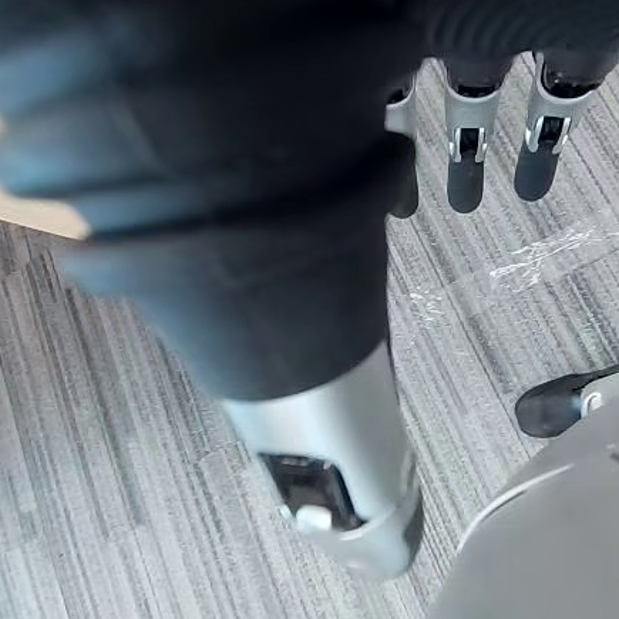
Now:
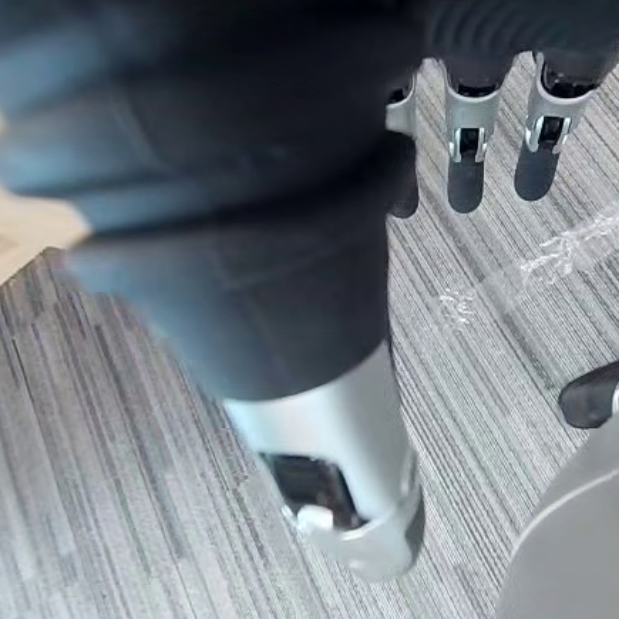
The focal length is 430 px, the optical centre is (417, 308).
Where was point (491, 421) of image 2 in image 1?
[449, 420]
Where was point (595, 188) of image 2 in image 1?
[569, 202]
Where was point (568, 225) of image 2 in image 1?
[539, 236]
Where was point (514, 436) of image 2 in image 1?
[469, 435]
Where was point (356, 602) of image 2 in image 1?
[305, 580]
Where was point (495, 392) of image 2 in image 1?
[455, 391]
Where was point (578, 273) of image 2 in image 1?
[544, 284]
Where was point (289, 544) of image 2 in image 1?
[245, 520]
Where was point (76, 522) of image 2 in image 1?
[37, 482]
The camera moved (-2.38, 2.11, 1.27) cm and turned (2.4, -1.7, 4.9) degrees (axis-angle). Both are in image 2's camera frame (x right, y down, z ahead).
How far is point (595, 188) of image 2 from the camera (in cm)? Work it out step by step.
Match in image 1: (569, 202)
Lens distortion: small
Corrected for the turn = (569, 202) rotated by (-2.4, 1.7, -4.9) degrees = (573, 207)
Shift in x = 573 - 595 = -22 px
Pixels from centre = 573 - 417 = 156 px
Depth = (focal length × move right - pixels from centre × move ahead) / shift = (430 × (-2.38) - 156 × 1.27) / (-22) = (-1023.4 - 198.12) / (-22) = -1221.52 / (-22) = 55.5 cm
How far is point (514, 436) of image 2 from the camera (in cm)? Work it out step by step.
Match in image 1: (469, 435)
Lens distortion: small
Corrected for the turn = (469, 435) rotated by (-2.4, 1.7, -4.9) degrees = (494, 450)
Shift in x = 494 - 514 = -20 px
Pixels from centre = 494 - 417 = 77 px
Depth = (focal length × move right - pixels from centre × move ahead) / shift = (430 × (-2.38) - 77 × 1.27) / (-20) = (-1023.4 - 97.79) / (-20) = -1121.19 / (-20) = 56.1 cm
